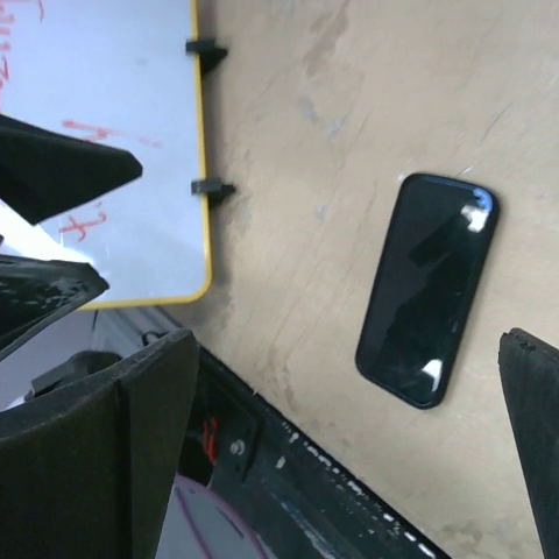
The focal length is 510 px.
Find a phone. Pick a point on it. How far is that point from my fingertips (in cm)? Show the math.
Where the fingertips would meet: at (348, 339), depth ≈ 15.0 cm
Phone: at (445, 212), depth ≈ 32.8 cm
Forward = object depth - fingertip depth = 32.8 - 15.0 = 17.8 cm
Right of the fingertips ≈ 6.1 cm
Down from the fingertips ≈ -6.4 cm
Straight-line distance = √(forward² + right² + down²) = √(17.8² + 6.1² + (-6.4)²) = 19.9 cm
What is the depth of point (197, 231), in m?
0.50
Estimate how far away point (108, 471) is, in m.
0.09
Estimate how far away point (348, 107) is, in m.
0.40
